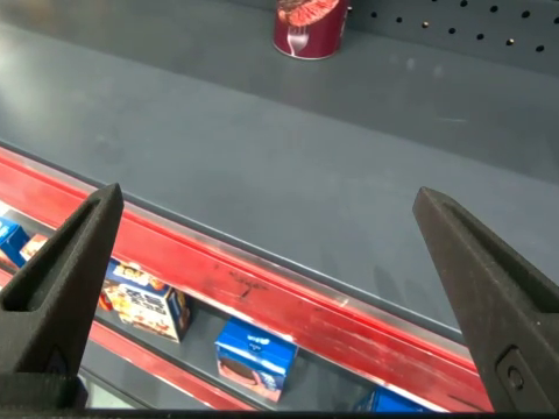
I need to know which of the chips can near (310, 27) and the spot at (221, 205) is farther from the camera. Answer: The chips can near (310, 27), it's more distant.
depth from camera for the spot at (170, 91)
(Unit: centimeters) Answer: Approximately 32.4 cm.
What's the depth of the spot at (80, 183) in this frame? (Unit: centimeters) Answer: Its depth is about 25.1 cm.
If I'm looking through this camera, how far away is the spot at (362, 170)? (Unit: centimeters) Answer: Its depth is about 28.2 cm.
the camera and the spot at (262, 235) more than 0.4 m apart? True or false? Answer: false
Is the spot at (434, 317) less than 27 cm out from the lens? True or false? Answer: true
